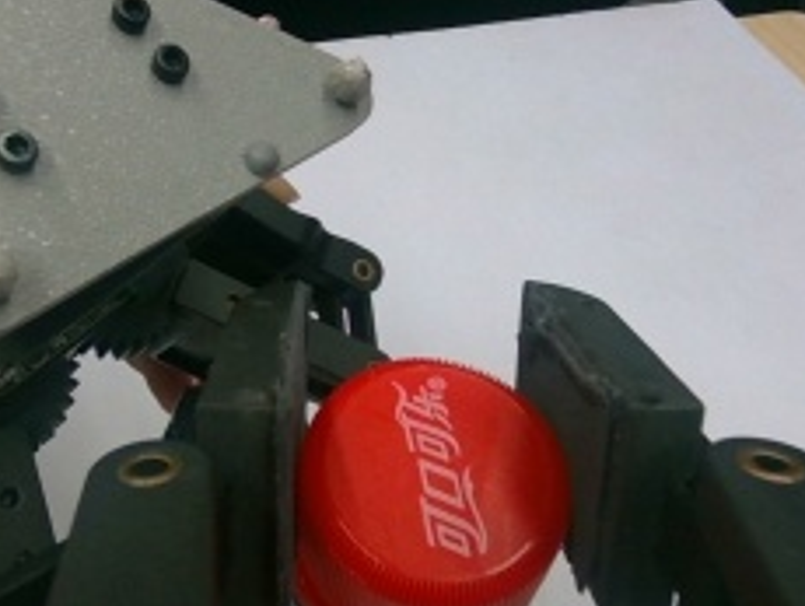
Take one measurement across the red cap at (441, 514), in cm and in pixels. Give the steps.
True size ~ 2.8 cm
Edges: (298, 508), (567, 521)
Apparent size = sqrt((567 - 298)**2 + (521 - 508)**2) = 269 px
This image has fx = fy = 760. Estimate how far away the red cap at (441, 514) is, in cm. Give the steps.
Depth = focal length * true size / apparent size = 760 * 2.8 / 269 = 7.9 cm
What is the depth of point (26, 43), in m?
0.082
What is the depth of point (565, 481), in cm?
8.3
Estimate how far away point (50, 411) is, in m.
0.133
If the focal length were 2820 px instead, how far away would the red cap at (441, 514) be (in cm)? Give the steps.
Depth = focal length * true size / apparent size = 2820 * 2.8 / 269 = 29.4 cm
